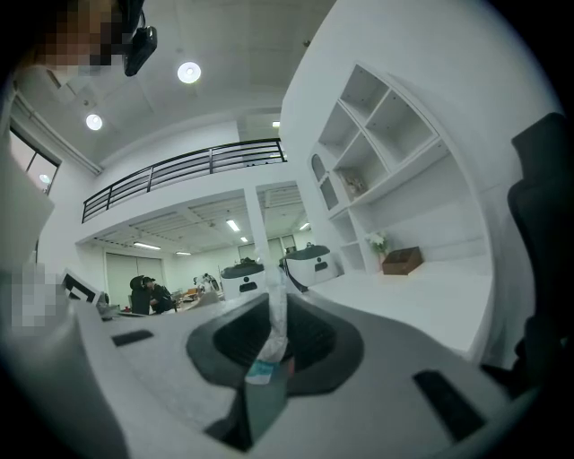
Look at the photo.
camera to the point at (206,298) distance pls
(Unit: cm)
162.9 cm
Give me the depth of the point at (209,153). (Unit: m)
2.494 m
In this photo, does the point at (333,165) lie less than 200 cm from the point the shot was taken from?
yes
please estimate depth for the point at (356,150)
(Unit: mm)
764 mm
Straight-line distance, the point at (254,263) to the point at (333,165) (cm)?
116.6 cm
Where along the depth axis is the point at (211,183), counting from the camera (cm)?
218.2 cm
